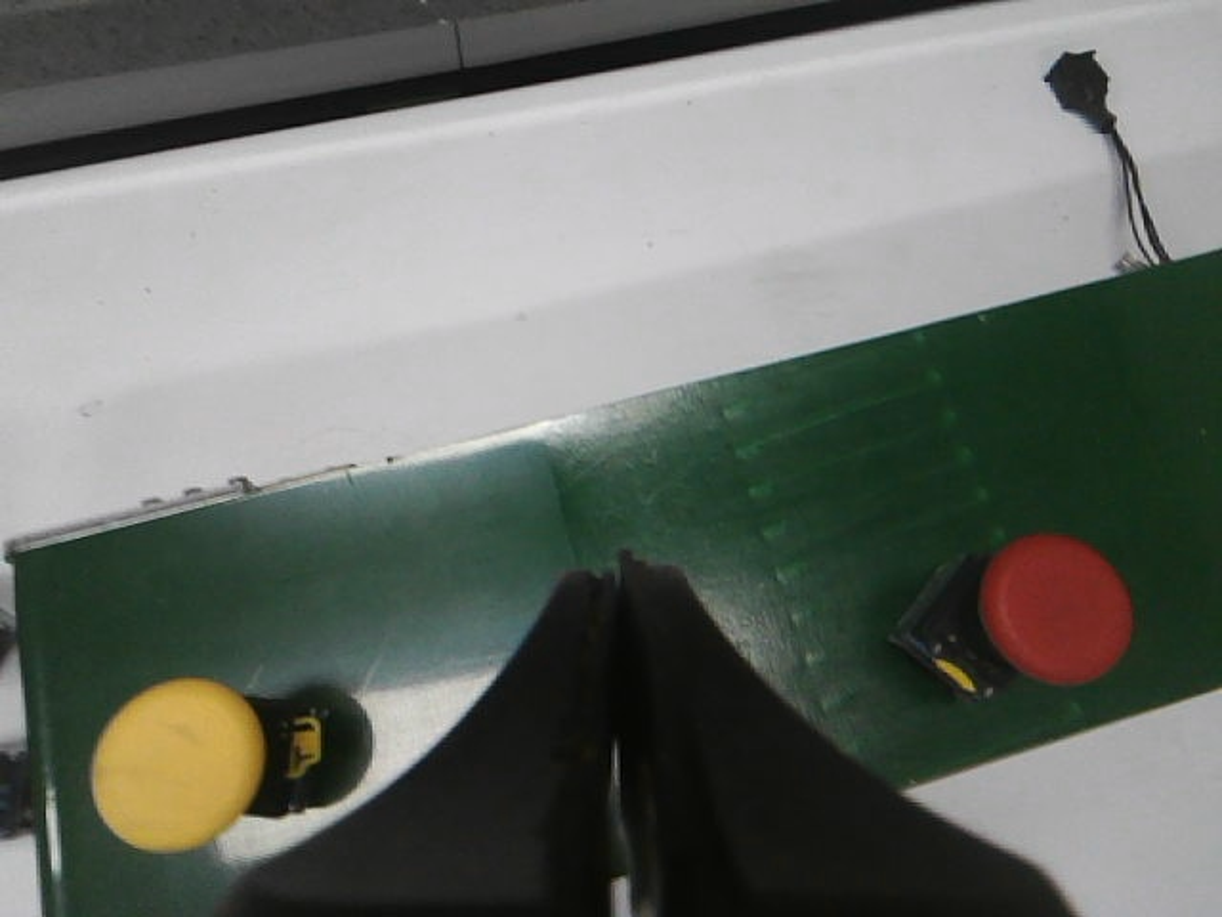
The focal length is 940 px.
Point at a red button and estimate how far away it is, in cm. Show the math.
Pixel: (1054, 600)
Edge pixels: (1007, 658), (1106, 560)
Size in pixels = sqrt((1106 - 1007)**2 + (658 - 560)**2) = 139 px
Physical size ~ 3.8 cm
Distance = focal length * physical size / size in pixels = 940 * 3.8 / 139 = 25.7 cm
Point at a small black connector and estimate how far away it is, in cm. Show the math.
Pixel: (1075, 77)
Edge pixels: (1062, 54), (1112, 131)
Size in pixels = sqrt((1112 - 1062)**2 + (131 - 54)**2) = 92 px
Physical size ~ 4.5 cm
Distance = focal length * physical size / size in pixels = 940 * 4.5 / 92 = 46.0 cm
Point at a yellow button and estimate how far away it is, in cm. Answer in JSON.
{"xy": [180, 755], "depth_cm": 22.3}
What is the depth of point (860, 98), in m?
0.458
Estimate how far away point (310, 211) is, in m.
0.420
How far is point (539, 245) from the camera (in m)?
0.424
